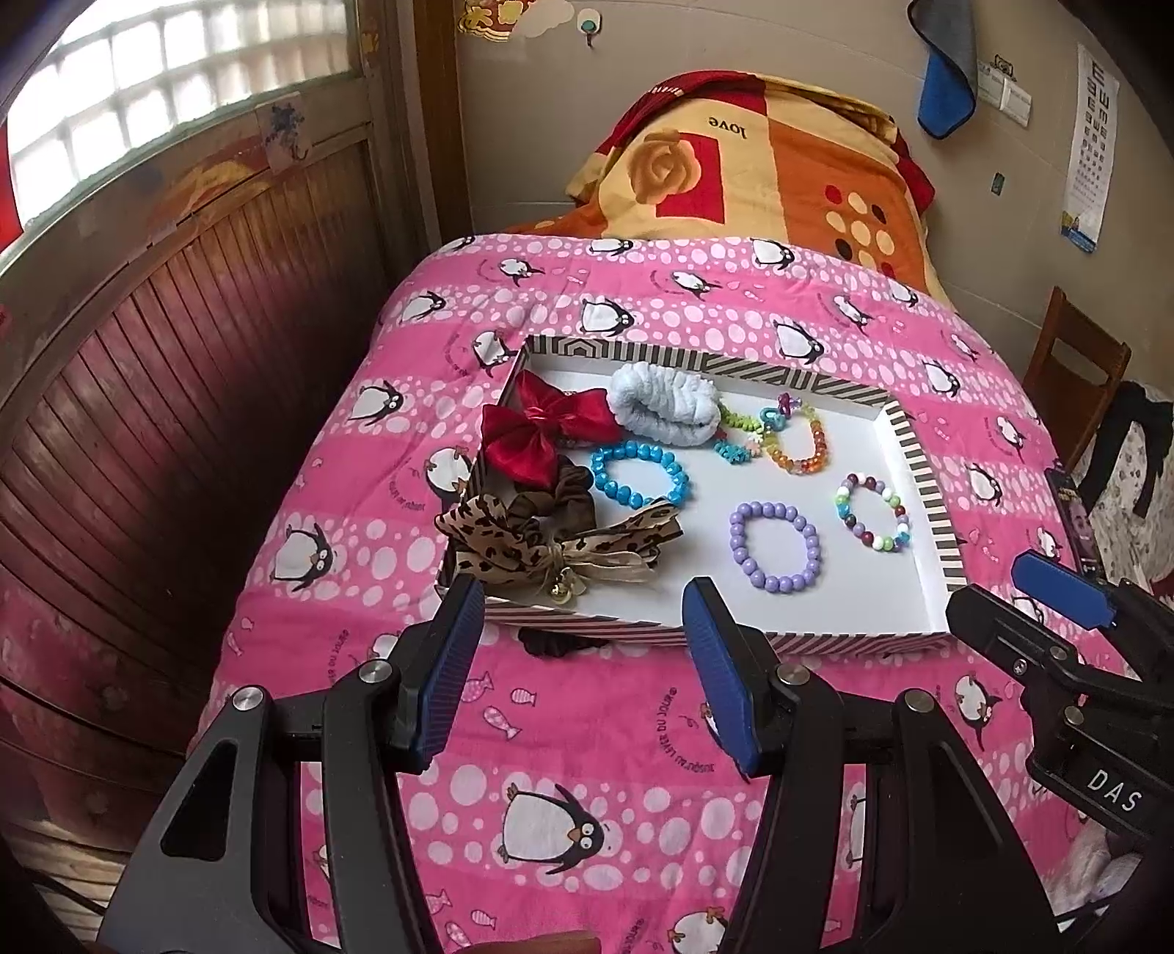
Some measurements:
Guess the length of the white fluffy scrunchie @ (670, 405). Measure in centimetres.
8.2cm
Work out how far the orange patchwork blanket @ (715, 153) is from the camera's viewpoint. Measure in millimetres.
473mm
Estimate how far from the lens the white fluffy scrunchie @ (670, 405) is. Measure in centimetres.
30.9cm
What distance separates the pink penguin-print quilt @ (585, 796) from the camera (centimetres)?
19.0cm
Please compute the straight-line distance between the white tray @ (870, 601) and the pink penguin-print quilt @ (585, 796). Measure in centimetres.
21.6cm
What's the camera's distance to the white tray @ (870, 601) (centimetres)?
25.1cm
